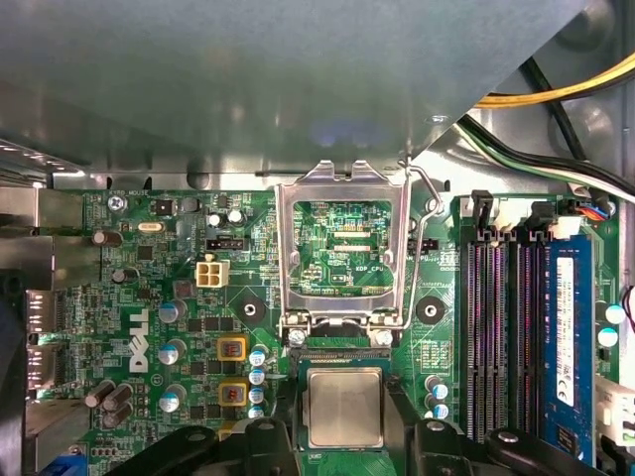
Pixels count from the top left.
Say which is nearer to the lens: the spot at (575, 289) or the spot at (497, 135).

The spot at (575, 289) is closest.

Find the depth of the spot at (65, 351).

Looks like 6.4 inches.

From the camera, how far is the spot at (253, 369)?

Roughly 6.3 inches from the viewpoint.

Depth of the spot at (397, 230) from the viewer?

I'd estimate 5.7 inches.

